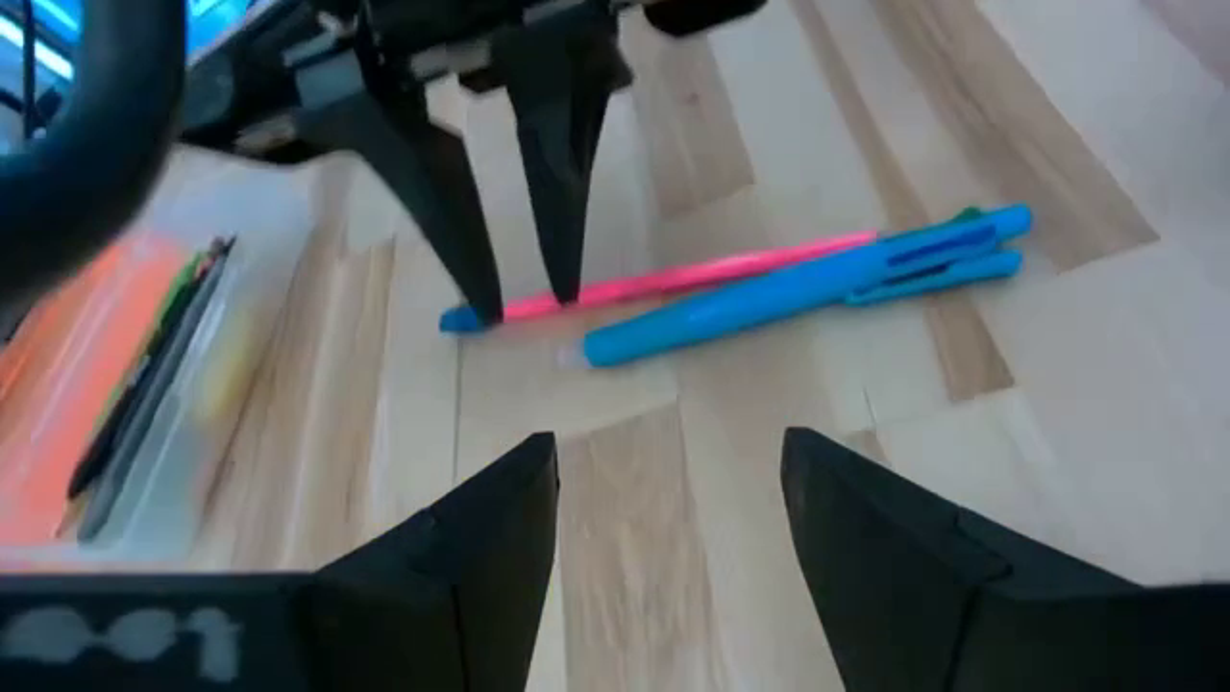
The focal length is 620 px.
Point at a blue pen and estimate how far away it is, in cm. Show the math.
Location: (946, 256)
Endpoints: (584, 349), (1003, 243)
Size in pixels = √((1003 - 584)² + (349 - 243)²) = 432 px
Real size ≈ 12.5 cm
Distance from the camera = focal length · real size / size in pixels = 620 · 12.5 / 432 = 17.9 cm
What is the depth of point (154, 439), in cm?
28.4
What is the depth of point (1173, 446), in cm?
13.3
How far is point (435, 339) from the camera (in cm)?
26.6
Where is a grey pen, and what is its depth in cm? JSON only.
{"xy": [129, 441], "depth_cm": 29.9}
